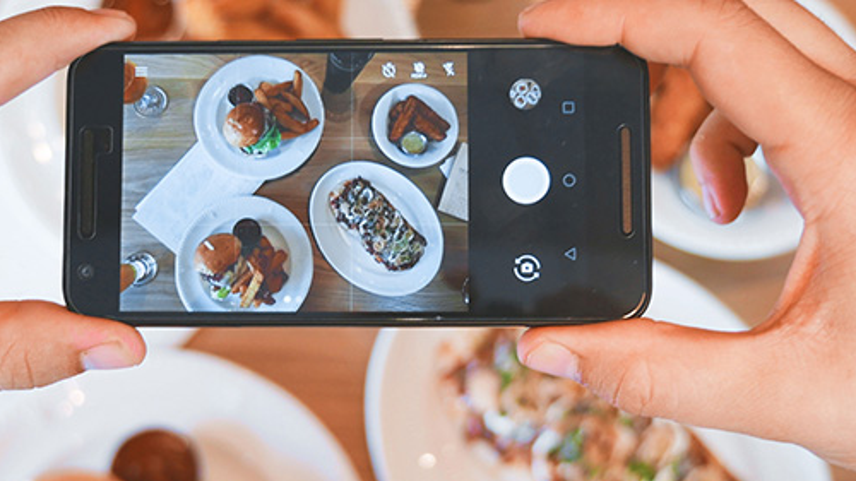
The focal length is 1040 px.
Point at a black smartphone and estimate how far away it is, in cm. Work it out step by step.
Position in the image: (356, 185)
Edge pixels: (69, 185), (644, 185)
Size in the image = 644 - 69 = 575 px
Physical size ≈ 15.8 cm
Distance = focal length × physical size / size in the image = 1040 × 15.8 / 575 = 28.6 cm
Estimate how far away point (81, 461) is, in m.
0.403
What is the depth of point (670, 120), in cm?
38.2
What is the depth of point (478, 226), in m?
0.286
